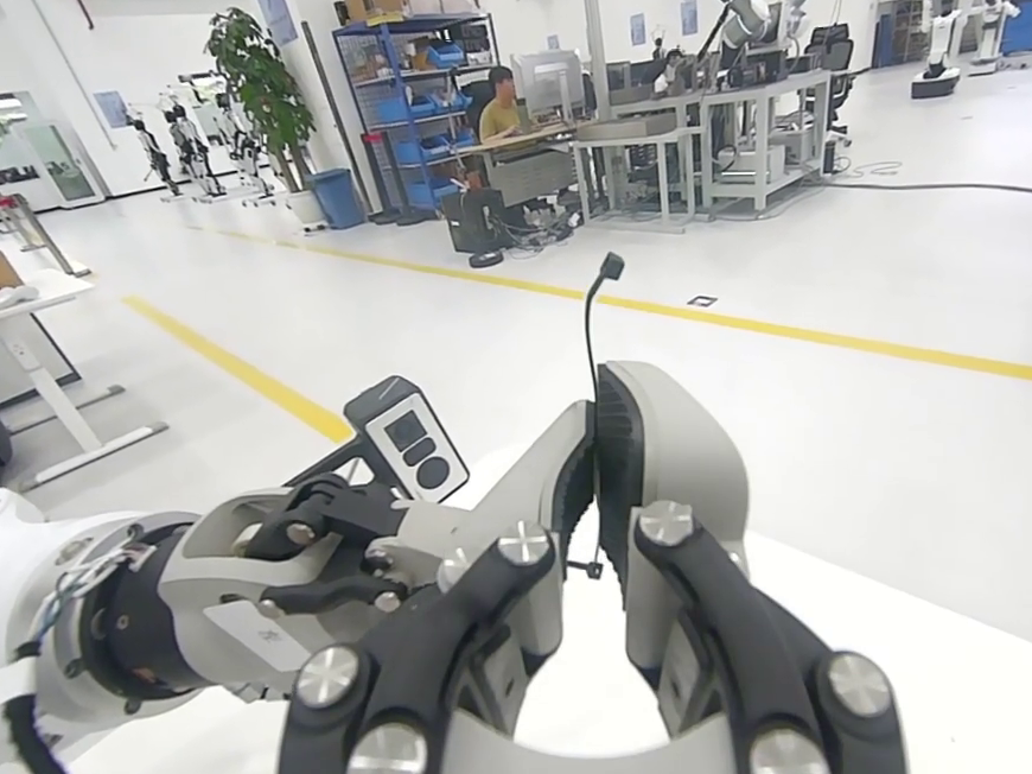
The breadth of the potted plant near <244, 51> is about 0.54 m.
